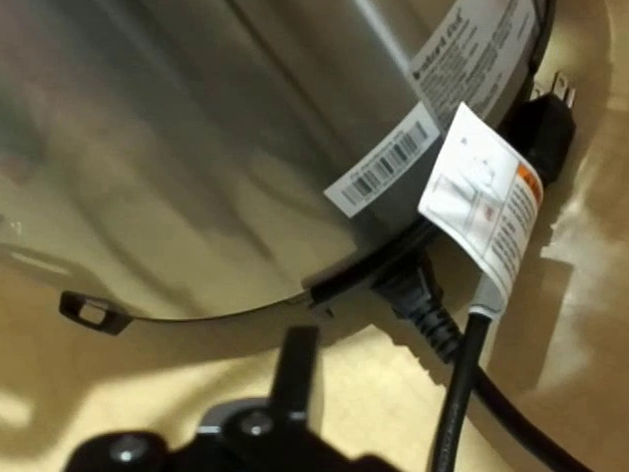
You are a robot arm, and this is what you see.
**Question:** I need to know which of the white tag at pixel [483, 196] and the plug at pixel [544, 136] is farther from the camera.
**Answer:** The plug is further away.

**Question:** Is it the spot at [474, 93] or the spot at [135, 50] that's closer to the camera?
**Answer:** the spot at [135, 50]

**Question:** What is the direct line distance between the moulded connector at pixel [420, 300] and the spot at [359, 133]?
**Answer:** About 7.8 centimetres apart.

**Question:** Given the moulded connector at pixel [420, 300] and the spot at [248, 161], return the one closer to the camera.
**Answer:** The spot at [248, 161], I think.

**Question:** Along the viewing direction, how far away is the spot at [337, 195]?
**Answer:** 22.6 centimetres from the camera.

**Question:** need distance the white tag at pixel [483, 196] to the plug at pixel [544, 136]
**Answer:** 5.5 centimetres or so.

